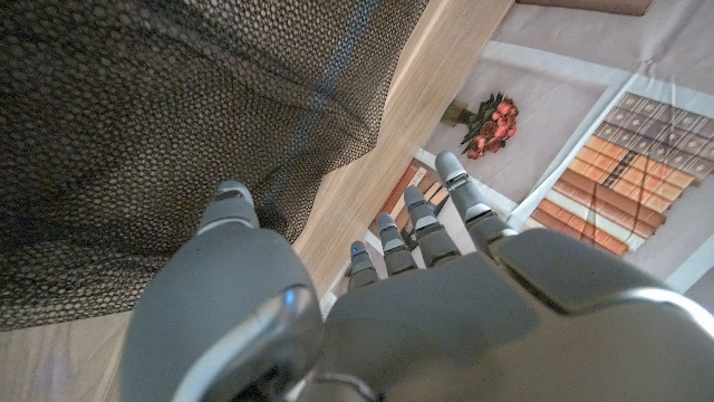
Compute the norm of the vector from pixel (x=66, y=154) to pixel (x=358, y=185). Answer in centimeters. about 28.9 centimeters
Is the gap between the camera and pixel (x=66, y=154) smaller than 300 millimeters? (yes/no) yes
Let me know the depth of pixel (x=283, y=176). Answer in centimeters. about 24.5 centimeters
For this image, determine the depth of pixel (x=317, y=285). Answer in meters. about 0.471 meters
